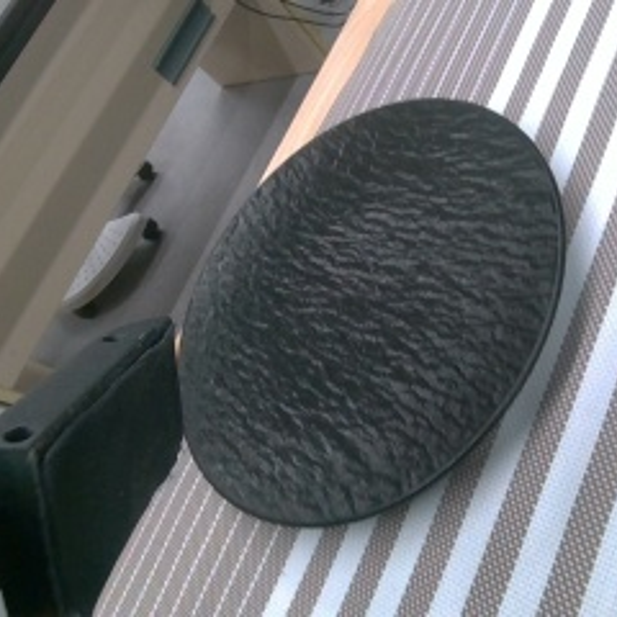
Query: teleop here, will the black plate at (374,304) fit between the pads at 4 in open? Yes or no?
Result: no
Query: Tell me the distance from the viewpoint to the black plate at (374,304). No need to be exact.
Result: approximately 26 cm
